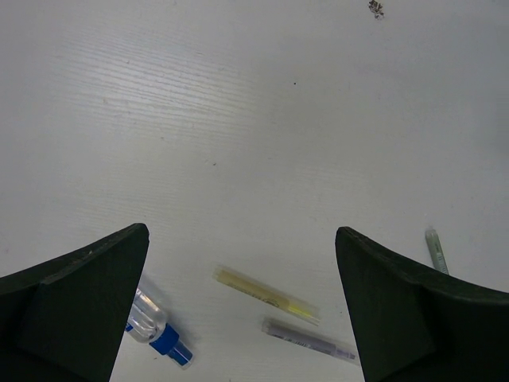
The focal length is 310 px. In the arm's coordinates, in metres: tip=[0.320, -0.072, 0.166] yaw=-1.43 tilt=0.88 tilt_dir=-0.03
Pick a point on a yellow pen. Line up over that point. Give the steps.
Yellow pen: at (228, 278)
Going straight down, the gripper lands at: (214, 211)
Gap right in the image ~ 0.014 m
Gap up in the image ~ -0.065 m
Image right, in the arm's axes = (cos(yaw), sin(yaw)) = (cos(-1.43), sin(-1.43)) = (0.140, -0.990)
Image up, in the arm's axes = (-sin(yaw), cos(yaw)) = (0.990, 0.140)
Move = gap right * image right + gap up * image up = 0.014 * (0.140, -0.990) + (-0.065) * (0.990, 0.140) = (-0.062, -0.023) m
New position = tip + move = (0.320, -0.072) + (-0.062, -0.023) = (0.258, -0.095) m
Length of the move = sqrt((-0.062)**2 + (-0.023)**2) = 0.066 m
Lined up before the move (within 0.02 m)? 0.066 >= 0.02, so no
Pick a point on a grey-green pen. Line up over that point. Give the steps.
Grey-green pen: at (432, 236)
Going straight down, the gripper lands at: (214, 211)
Gap right in the image ~ 0.232 m
Gap up in the image ~ -0.029 m
Image right, in the arm's axes = (cos(yaw), sin(yaw)) = (cos(-1.43), sin(-1.43)) = (0.140, -0.990)
Image up, in the arm's axes = (-sin(yaw), cos(yaw)) = (0.990, 0.140)
Move = gap right * image right + gap up * image up = 0.232 * (0.140, -0.990) + (-0.029) * (0.990, 0.140) = (0.004, -0.234) m
New position = tip + move = (0.320, -0.072) + (0.004, -0.234) = (0.324, -0.306) m
Length of the move = sqrt(0.004**2 + (-0.234)**2) = 0.234 m
Lined up before the move (within 0.02 m)? 0.234 >= 0.02, so no
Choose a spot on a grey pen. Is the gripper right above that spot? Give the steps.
Grey pen: at (339, 350)
Going straight down, the gripper lands at: (214, 211)
Gap right in the image ~ 0.130 m
Gap up in the image ~ -0.147 m
Image right, in the arm's axes = (cos(yaw), sin(yaw)) = (cos(-1.43), sin(-1.43)) = (0.140, -0.990)
Image up, in the arm's axes = (-sin(yaw), cos(yaw)) = (0.990, 0.140)
Move = gap right * image right + gap up * image up = 0.130 * (0.140, -0.990) + (-0.147) * (0.990, 0.140) = (-0.127, -0.149) m
New position = tip + move = (0.320, -0.072) + (-0.127, -0.149) = (0.193, -0.221) m
Length of the move = sqrt((-0.127)**2 + (-0.149)**2) = 0.196 m
Lined up (within 0.02 m)? 0.196 >= 0.02, so no
